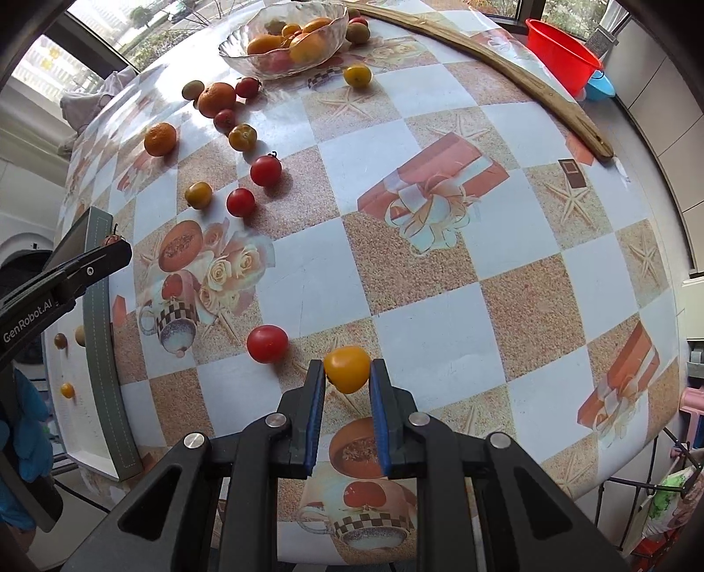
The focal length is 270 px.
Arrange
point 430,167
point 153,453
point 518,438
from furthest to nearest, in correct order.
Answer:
point 153,453 > point 430,167 > point 518,438

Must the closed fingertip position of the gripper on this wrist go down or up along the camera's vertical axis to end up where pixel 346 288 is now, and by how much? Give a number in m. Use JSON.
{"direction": "up", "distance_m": 0.044}

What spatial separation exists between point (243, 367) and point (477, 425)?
15.1 cm

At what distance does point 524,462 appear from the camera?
0.166 feet

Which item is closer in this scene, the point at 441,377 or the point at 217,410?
the point at 441,377

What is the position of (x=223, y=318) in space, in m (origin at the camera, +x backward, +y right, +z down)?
(-0.171, -0.083, 0.012)

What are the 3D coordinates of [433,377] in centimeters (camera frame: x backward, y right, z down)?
(-14.2, 4.9, 4.3)

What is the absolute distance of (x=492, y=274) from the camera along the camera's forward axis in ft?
0.464

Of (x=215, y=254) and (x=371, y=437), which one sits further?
(x=215, y=254)

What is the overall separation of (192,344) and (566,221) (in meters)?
0.280

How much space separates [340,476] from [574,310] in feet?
0.599

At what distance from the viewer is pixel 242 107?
0.193 metres

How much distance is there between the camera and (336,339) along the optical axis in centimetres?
15.5

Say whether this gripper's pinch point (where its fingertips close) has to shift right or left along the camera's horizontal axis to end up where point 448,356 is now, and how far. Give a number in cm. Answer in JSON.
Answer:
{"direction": "right", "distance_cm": 5.7}

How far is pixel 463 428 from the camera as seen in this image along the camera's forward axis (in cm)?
13.5

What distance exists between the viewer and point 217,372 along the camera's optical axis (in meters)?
0.168

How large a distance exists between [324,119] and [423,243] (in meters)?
0.124

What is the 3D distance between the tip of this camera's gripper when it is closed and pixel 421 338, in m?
0.047

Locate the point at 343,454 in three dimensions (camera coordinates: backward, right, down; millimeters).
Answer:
(-146, -1, 94)

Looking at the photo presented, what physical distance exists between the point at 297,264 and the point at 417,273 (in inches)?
2.84

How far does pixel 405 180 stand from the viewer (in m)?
0.157

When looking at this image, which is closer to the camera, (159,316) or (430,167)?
(430,167)

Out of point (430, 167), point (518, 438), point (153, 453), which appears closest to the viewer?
point (518, 438)

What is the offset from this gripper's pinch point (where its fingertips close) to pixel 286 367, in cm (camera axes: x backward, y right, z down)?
(-3.0, -3.7, 0.4)

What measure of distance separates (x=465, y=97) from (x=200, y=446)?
26.1cm

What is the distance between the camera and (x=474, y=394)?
13.6 centimetres

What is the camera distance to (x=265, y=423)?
0.240 ft
